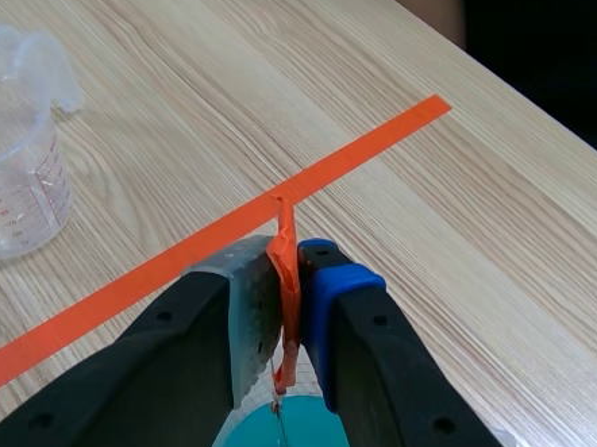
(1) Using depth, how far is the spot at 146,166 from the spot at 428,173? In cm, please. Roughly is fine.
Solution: From the spot at 146,166 to the spot at 428,173 it is 20 cm.
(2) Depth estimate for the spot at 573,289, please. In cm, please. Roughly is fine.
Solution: Relative to the camera, the spot at 573,289 sits at a depth of 33 cm.
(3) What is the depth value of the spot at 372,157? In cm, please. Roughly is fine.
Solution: Along the camera's viewing axis, the spot at 372,157 is 39 cm out.
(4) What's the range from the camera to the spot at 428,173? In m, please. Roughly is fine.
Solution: The distance between the lens and the spot at 428,173 is 0.38 m.
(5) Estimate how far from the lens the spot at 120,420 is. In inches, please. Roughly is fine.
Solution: Measured from the camera, the spot at 120,420 is 3 in away.
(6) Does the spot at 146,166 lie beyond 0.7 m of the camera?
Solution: no
